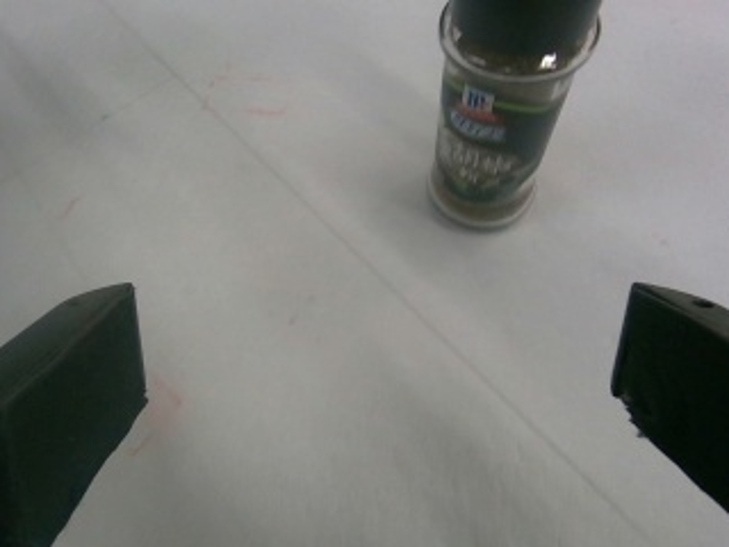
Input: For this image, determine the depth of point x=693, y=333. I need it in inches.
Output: Maybe 3.1 inches.
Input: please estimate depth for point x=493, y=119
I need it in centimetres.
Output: It's roughly 14.6 centimetres from the lens.
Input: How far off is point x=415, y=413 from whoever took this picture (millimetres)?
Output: I'd say 167 millimetres.
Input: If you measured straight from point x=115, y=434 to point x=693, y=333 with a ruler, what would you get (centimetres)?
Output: Roughly 9.2 centimetres.
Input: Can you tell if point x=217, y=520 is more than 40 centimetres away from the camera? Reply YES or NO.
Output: NO
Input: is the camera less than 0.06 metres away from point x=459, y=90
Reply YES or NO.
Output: NO
